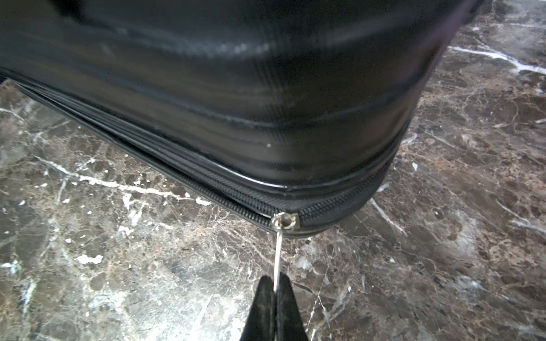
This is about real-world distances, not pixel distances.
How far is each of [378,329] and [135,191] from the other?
28.2 centimetres

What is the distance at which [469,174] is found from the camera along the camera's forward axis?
0.20m

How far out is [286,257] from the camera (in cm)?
18.2

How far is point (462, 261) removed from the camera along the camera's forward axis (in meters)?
0.17

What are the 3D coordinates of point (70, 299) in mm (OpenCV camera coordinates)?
(-204, 121, 189)

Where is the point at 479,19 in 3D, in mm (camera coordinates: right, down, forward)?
(303, -206, 289)

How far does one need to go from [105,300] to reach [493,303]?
1.115 feet

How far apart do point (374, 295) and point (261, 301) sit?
13.6 cm

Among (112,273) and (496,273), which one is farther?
(112,273)

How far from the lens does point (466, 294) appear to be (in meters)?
0.15

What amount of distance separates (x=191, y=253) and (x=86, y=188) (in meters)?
0.18

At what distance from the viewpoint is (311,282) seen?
171 millimetres

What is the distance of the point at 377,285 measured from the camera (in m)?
0.17

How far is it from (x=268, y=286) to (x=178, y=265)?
0.492 ft

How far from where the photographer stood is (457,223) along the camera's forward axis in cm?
17.8

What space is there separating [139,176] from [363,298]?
0.28m

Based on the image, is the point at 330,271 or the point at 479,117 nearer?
the point at 330,271

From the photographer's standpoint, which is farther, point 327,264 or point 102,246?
point 102,246

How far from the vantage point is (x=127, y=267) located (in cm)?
19.6

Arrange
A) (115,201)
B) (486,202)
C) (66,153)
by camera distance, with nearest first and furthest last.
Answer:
1. (486,202)
2. (115,201)
3. (66,153)

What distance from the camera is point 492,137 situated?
0.686 feet

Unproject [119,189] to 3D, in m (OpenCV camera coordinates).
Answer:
(-0.193, 0.022, 0.240)

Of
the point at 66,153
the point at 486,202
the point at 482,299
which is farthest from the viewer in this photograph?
the point at 66,153
